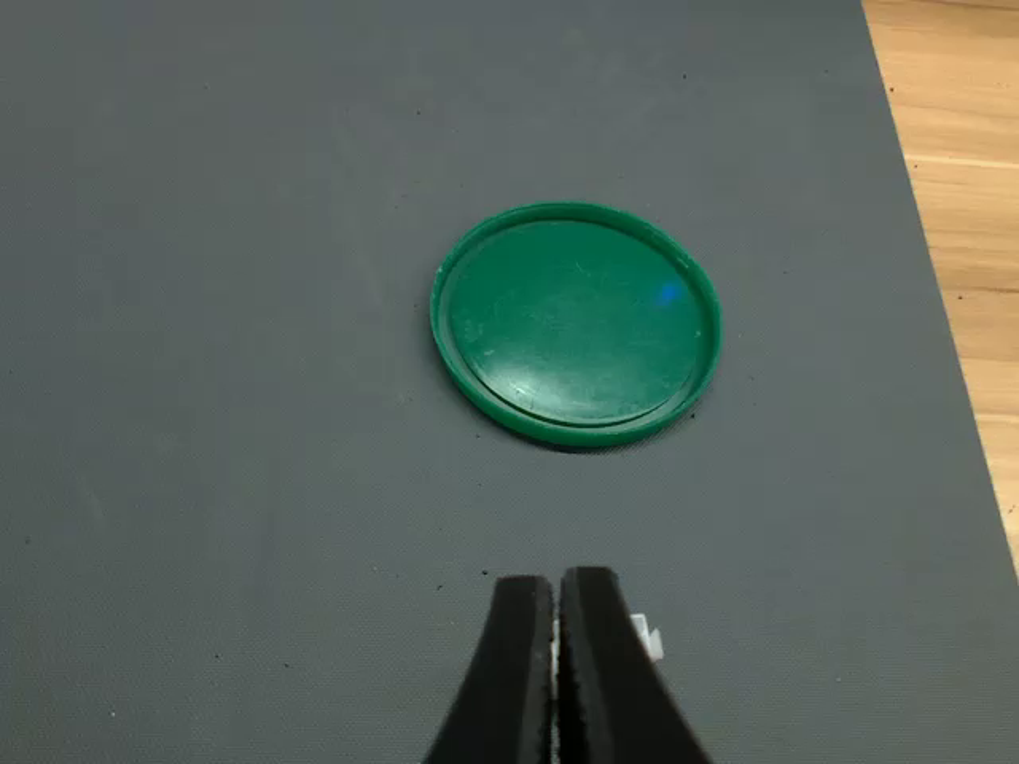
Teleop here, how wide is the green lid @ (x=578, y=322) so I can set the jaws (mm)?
85 millimetres

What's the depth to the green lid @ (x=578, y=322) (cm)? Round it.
29 centimetres

